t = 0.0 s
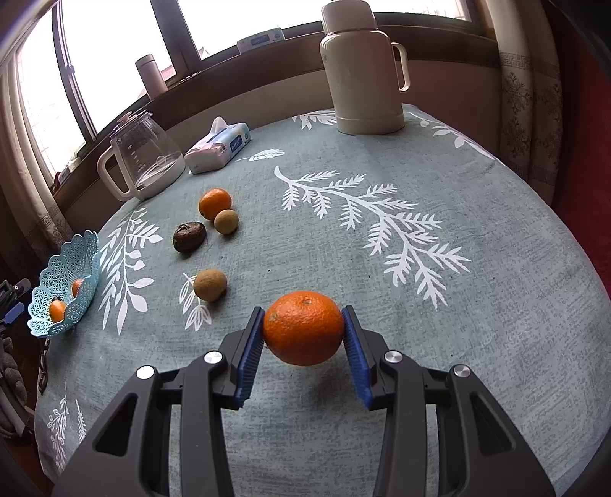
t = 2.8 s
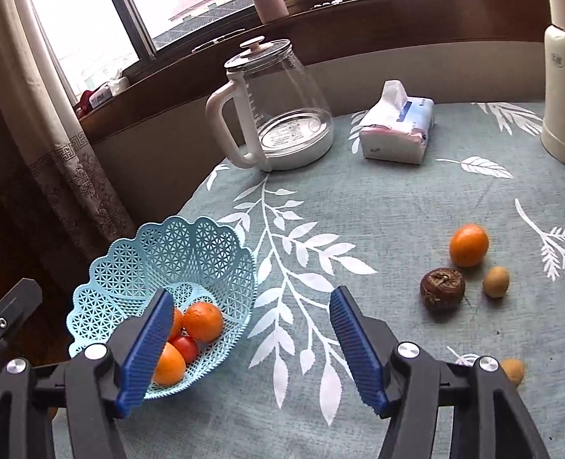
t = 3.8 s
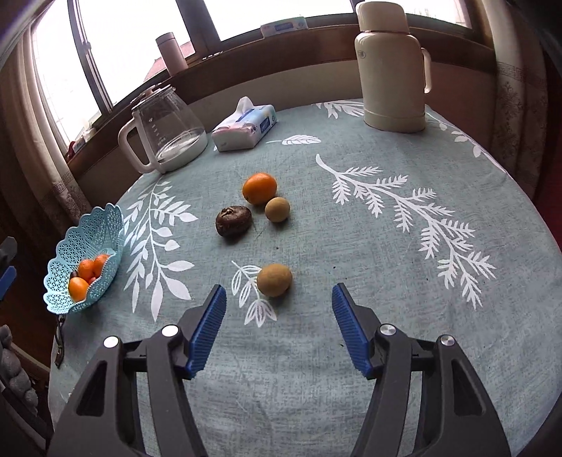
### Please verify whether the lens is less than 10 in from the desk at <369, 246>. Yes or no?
yes

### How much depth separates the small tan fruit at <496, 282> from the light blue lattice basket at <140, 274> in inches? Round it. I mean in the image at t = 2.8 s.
5 in

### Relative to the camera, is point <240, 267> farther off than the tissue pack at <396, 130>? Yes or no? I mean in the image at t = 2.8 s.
no

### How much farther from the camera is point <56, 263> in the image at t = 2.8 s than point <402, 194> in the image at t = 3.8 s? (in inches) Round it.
40 in

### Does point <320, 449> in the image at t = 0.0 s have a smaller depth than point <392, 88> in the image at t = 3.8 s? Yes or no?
yes

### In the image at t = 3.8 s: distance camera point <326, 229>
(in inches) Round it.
8 in

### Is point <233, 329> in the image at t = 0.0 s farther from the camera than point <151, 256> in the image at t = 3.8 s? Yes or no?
no

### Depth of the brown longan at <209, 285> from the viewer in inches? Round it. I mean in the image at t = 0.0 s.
7 in

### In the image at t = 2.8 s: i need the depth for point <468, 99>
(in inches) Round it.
19 in

